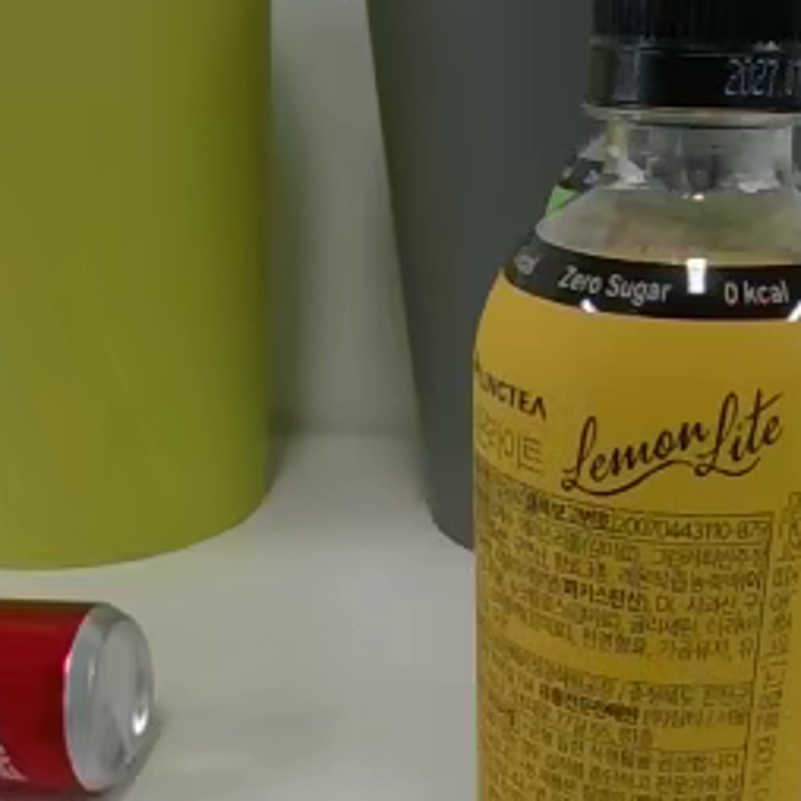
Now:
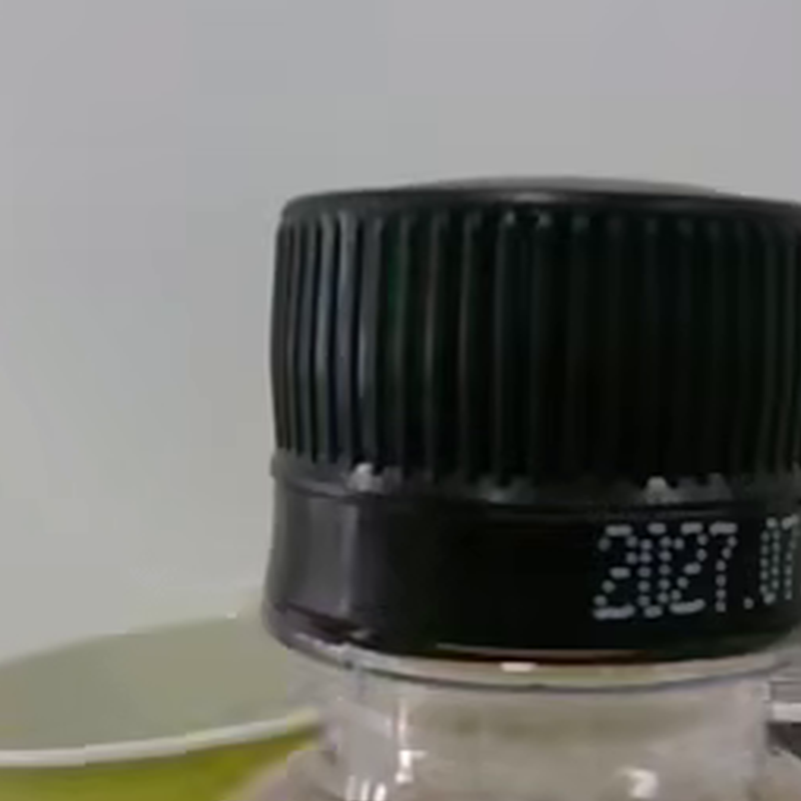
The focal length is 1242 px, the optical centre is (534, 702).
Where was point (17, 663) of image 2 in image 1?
out of view
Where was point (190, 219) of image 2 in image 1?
out of view
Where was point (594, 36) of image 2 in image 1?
out of view
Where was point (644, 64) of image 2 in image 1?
out of view
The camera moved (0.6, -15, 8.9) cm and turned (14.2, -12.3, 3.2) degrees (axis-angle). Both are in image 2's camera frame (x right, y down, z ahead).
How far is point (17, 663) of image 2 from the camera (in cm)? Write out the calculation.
In image 1: out of view, so can't triangulate
Depth by eye ≈ 46.8 cm
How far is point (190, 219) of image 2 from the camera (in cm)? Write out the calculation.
In image 1: out of view, so can't triangulate
Depth by eye ≈ 47.2 cm
